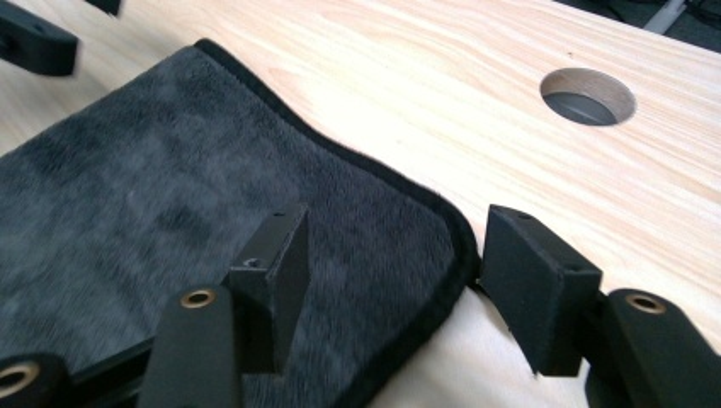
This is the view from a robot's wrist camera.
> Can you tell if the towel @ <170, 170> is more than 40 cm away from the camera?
no
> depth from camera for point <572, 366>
Looks like 7.7 cm.
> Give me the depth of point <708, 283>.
Close to 14.5 cm.
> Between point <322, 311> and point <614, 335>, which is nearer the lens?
Closer: point <614, 335>
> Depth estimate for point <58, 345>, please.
Point <58, 345> sits about 13.2 cm away.
